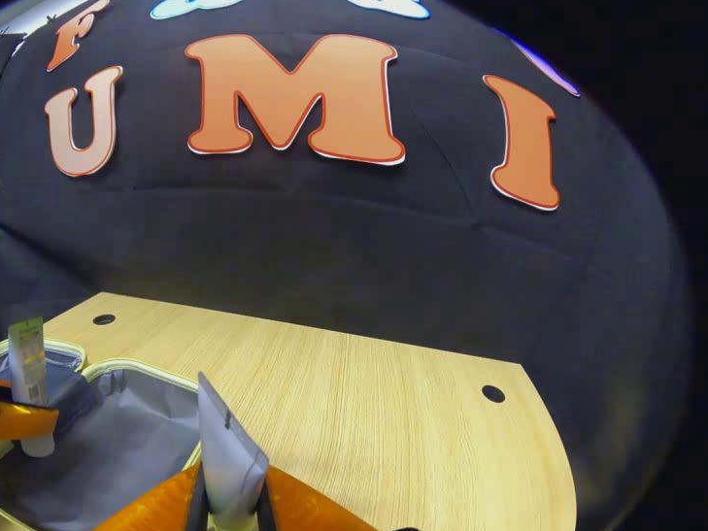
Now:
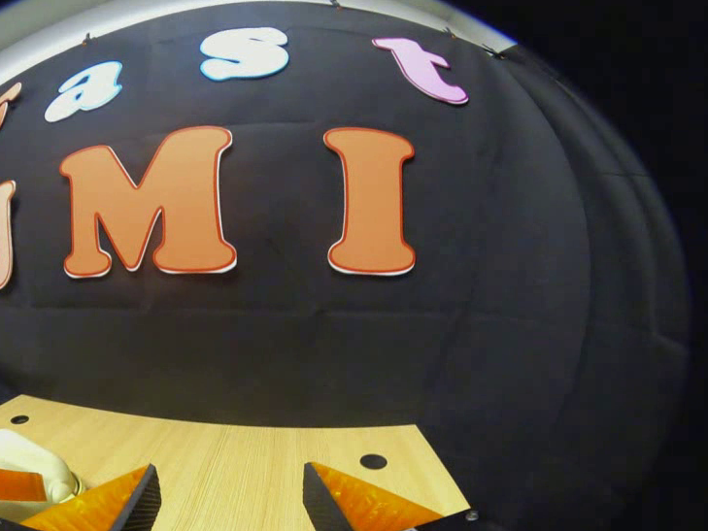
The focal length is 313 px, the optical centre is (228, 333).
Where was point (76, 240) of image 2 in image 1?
[207, 116]
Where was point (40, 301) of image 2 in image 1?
[147, 182]
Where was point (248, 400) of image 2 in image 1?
[383, 310]
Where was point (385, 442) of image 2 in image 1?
[499, 376]
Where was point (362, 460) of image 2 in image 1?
[484, 390]
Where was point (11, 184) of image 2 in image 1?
[116, 69]
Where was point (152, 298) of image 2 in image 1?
[299, 181]
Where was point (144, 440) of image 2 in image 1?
[259, 342]
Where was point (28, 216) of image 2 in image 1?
[136, 100]
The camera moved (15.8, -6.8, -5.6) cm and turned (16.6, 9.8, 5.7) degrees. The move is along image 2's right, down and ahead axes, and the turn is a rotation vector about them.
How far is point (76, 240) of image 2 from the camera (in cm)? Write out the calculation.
Same point in image 1: (207, 116)
Lens distortion: too large to triangulate
Depth ≈ 56.5 cm
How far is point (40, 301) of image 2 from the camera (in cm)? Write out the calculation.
Same point in image 1: (147, 182)
Lens distortion: too large to triangulate
Depth ≈ 63.7 cm
